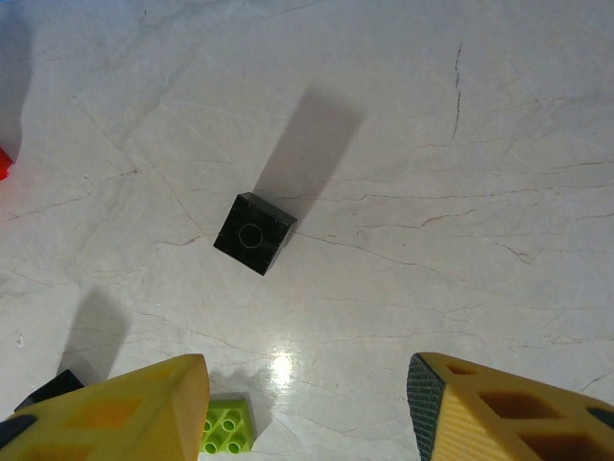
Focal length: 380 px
Query: If you scatter-plot the objects' pixel coordinates on matplotlib's default y-up axes without inverting them, which of the lime green lego at [228, 429] or the square black brick at [254, 230] is plotted lower?
Result: The square black brick
Query: If the photo were read like a map with north at the top, which of the square black brick at [254, 230] or the lime green lego at [228, 429] would be further south?
Result: The lime green lego
